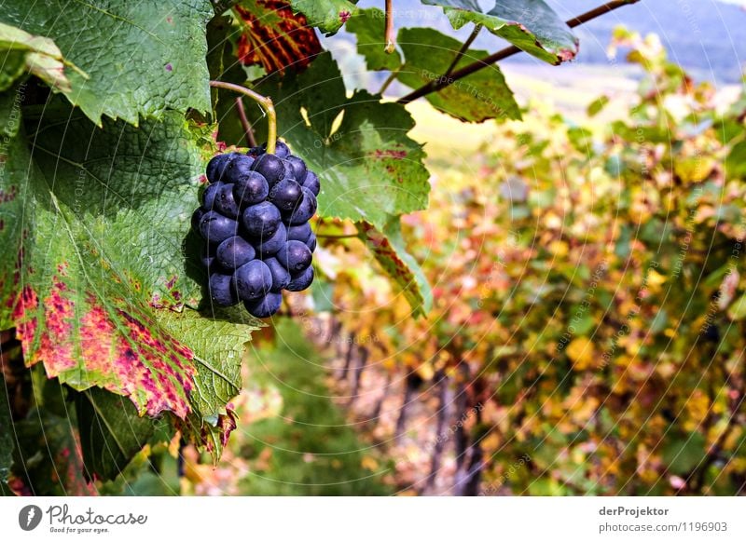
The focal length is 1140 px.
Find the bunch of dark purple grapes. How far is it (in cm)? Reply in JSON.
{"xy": [257, 227], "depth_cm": 43.9}
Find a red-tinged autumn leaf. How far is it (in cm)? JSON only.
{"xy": [105, 350], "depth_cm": 43.3}
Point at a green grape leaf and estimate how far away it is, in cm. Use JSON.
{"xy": [353, 148], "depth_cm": 60.0}
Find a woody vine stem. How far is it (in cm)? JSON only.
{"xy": [262, 103], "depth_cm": 46.4}
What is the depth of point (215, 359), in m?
0.453
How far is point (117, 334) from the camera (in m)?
0.438
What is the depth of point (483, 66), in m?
0.606
